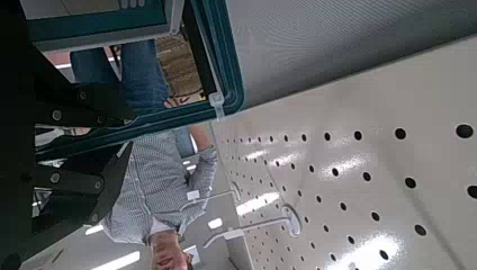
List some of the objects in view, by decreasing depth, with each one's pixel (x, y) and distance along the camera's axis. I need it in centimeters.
- white pegboard hook: [290, 217]; 27.2 cm
- white perforated metal panel: [378, 168]; 15.4 cm

